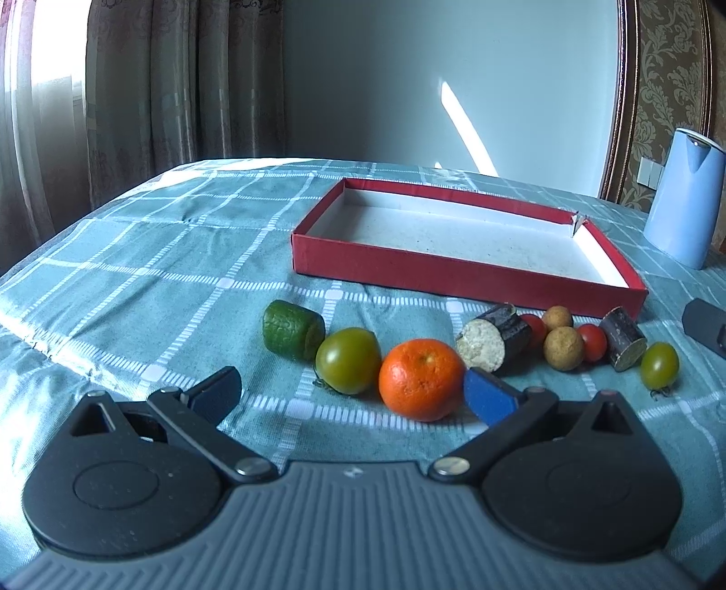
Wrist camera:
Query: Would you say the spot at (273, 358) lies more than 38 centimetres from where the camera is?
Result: nope
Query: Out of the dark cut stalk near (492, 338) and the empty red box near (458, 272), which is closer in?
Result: dark cut stalk
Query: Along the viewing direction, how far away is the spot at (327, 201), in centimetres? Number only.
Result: 34.3
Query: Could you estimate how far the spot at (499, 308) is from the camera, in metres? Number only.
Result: 0.191
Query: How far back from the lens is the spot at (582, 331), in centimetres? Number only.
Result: 19.4
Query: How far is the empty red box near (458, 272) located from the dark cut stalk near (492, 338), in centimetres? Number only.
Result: 7.2
